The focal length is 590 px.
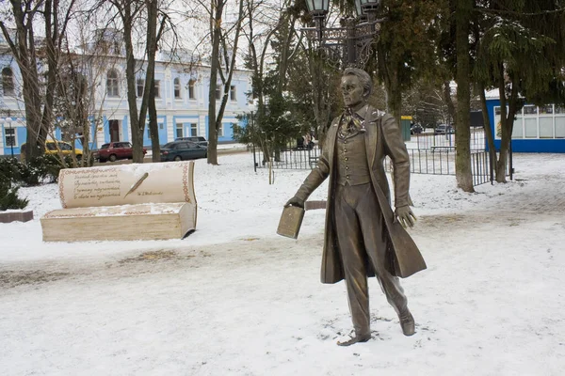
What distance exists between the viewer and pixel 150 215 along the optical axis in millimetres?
9508

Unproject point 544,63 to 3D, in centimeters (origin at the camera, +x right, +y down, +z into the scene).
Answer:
(498, -237, 1116)

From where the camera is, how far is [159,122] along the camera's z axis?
48906 mm

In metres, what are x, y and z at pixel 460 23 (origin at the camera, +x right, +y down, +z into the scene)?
(3.80, -3.52, 12.58)

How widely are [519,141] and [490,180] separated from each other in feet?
41.7

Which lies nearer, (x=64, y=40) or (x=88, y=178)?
(x=88, y=178)

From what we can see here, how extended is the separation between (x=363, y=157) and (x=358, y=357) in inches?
57.6

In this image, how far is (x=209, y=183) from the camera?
17.9m

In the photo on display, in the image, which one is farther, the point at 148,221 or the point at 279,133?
the point at 279,133

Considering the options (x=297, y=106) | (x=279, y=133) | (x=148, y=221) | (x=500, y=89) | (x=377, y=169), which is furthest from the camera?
(x=297, y=106)

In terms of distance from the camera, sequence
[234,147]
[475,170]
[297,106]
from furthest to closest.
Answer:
[234,147], [297,106], [475,170]

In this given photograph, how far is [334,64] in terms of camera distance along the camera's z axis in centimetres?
1070

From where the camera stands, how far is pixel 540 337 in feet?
14.6

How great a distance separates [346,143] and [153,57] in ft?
55.3

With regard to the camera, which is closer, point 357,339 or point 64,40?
point 357,339

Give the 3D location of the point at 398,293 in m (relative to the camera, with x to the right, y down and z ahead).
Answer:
(0.88, 0.80, 4.45)

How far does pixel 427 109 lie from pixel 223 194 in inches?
1675

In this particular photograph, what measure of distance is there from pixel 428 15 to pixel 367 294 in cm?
870

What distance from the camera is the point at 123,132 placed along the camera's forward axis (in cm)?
4647

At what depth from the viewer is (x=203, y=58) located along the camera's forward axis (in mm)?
30625

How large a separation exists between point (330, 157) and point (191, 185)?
585 centimetres

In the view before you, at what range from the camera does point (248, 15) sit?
2505 cm

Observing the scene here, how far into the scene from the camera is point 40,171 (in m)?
18.3
